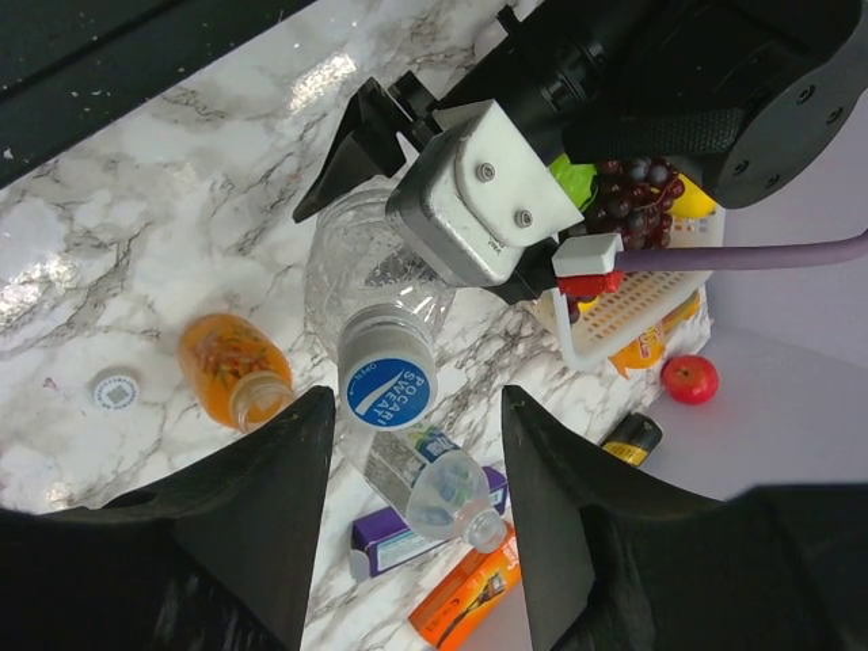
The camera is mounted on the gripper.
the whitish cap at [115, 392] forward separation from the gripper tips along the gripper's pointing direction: 12.5 centimetres
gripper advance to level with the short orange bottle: 11.8 centimetres
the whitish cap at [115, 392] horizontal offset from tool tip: 21.9 centimetres to the left
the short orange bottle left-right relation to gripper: Left
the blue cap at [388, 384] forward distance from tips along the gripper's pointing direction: 0.8 centimetres
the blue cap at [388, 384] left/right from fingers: 0.8 centimetres to the left
